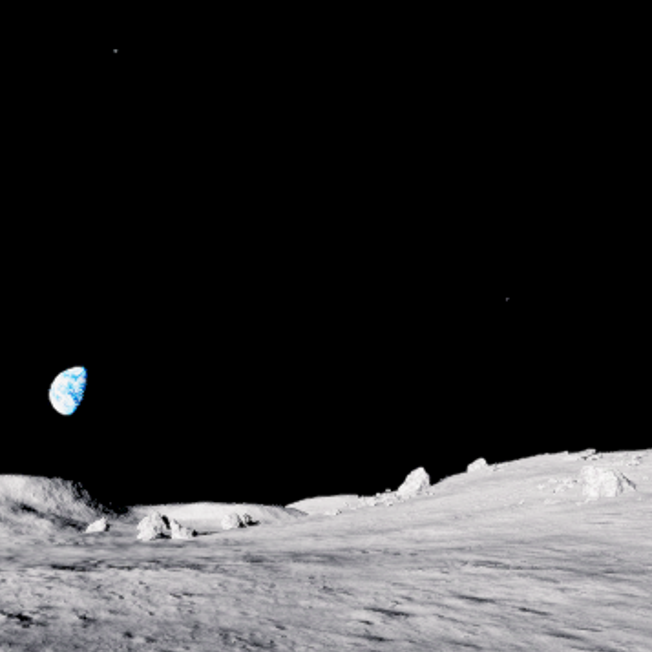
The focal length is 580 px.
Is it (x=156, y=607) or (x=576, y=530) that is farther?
(x=576, y=530)

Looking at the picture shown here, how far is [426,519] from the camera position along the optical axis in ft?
152

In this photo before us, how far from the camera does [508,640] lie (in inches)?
474

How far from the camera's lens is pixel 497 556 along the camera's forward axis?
26.1m

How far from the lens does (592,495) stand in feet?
144

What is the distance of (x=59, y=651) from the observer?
10728mm

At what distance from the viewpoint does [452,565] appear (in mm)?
23826

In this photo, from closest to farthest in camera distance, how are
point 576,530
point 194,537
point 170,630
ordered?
point 170,630 < point 576,530 < point 194,537

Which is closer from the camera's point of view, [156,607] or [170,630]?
[170,630]

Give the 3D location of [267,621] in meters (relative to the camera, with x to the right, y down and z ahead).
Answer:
(-1.49, 7.64, 13.83)

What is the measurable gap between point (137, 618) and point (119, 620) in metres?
0.50

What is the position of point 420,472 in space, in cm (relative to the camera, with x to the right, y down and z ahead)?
(1030, 1702, 6532)

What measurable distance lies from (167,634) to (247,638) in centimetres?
199

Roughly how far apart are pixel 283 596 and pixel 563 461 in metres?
49.4

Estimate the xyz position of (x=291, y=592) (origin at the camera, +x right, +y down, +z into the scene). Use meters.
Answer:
(-1.16, 8.98, 18.24)

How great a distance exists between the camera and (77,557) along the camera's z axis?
3623 centimetres

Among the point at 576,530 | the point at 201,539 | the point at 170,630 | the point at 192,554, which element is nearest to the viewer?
the point at 170,630

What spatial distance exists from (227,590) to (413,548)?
15.6m

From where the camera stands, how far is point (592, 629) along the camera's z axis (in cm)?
1294

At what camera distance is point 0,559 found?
1400 inches

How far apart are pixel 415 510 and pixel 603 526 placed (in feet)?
69.0

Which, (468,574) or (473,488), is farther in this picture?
(473,488)

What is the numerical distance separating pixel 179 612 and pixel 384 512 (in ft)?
138
